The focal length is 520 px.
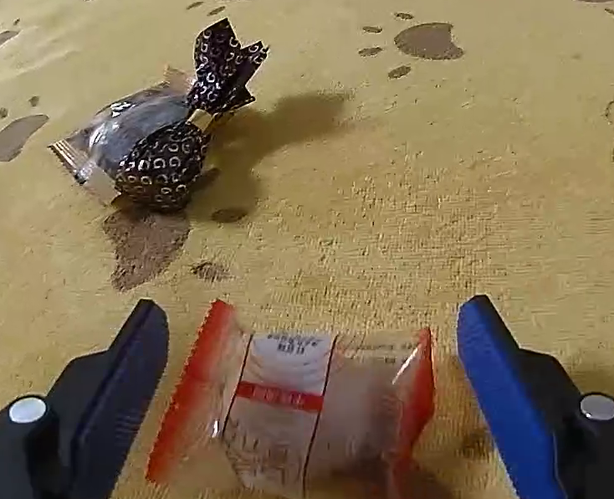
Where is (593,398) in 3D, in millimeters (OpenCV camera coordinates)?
(49, 27, 77)

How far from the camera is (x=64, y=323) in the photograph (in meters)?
0.178

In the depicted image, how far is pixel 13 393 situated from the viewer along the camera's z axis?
16.0 centimetres

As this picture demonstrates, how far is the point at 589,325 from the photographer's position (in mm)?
144

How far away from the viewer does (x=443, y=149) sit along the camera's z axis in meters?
0.205

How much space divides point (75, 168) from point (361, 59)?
0.156 metres

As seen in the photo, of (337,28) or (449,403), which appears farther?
(337,28)

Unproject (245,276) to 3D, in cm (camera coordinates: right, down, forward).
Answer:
(-2.1, 1.0, 18.0)

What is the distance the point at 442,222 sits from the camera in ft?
0.595

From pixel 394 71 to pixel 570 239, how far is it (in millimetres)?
130

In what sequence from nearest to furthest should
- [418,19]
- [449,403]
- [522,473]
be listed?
[522,473]
[449,403]
[418,19]

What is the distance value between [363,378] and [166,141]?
0.124m

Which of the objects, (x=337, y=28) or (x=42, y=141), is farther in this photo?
(x=337, y=28)

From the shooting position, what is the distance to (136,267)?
0.626ft

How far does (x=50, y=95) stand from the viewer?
29.2 cm

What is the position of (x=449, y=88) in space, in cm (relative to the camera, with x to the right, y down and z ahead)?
(6.8, -7.5, 23.0)

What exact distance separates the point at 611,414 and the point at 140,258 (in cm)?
16.9

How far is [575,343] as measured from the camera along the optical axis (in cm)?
14.1

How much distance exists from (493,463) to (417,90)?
17.3 cm

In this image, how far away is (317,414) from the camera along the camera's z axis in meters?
0.122

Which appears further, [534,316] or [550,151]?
[550,151]

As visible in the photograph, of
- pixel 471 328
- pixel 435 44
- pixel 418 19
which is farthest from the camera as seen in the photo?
pixel 418 19

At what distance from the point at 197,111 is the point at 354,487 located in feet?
0.526
